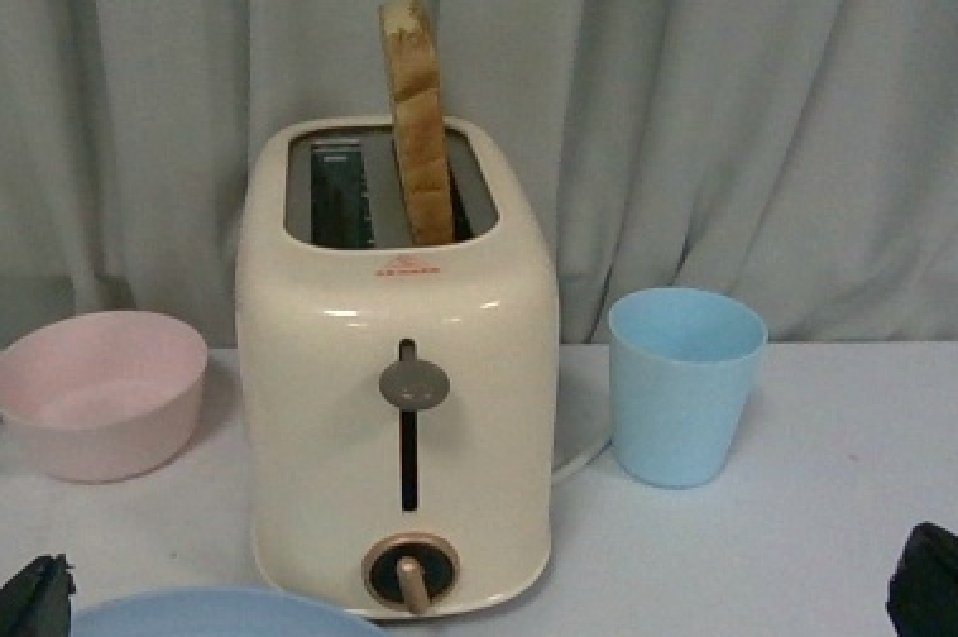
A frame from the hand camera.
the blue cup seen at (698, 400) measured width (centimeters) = 6
